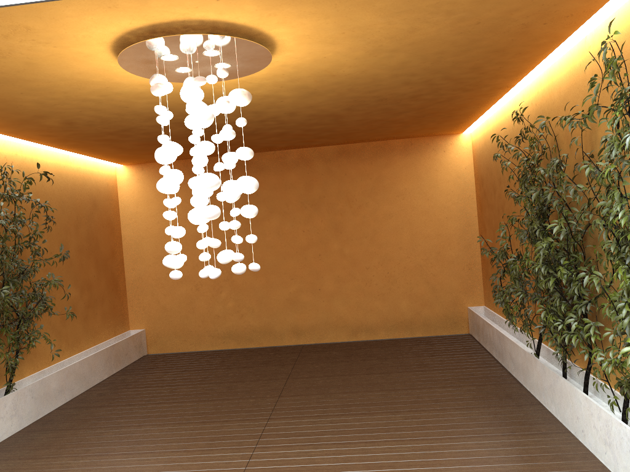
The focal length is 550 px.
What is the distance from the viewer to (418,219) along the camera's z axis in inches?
323

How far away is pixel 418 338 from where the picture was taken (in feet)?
26.6

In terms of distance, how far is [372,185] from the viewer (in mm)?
8263

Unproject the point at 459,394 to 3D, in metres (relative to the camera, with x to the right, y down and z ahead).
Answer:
(1.42, 1.56, 5.38)

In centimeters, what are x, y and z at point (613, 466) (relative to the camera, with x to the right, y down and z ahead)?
(193, 149, 353)

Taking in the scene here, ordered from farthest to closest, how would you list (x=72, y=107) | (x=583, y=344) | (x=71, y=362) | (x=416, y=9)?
(x=71, y=362), (x=72, y=107), (x=583, y=344), (x=416, y=9)

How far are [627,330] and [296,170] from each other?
5924 mm

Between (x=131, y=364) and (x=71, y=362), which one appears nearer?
(x=71, y=362)

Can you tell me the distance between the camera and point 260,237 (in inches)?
331

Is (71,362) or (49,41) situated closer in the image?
(49,41)

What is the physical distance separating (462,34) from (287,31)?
1230 millimetres

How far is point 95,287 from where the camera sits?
764cm

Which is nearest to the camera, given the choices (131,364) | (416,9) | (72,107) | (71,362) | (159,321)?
(416,9)

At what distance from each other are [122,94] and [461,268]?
18.1 ft

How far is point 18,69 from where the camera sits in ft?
12.2

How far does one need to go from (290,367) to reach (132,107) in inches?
148

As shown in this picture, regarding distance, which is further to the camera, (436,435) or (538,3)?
(436,435)

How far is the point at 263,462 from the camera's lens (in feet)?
13.6

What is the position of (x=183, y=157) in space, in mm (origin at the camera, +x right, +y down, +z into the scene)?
(-1994, -1191, 8283)

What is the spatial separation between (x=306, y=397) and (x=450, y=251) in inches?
141

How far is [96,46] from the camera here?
3.40 meters

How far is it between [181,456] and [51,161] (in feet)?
13.9

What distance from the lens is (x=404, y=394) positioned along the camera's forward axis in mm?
5517
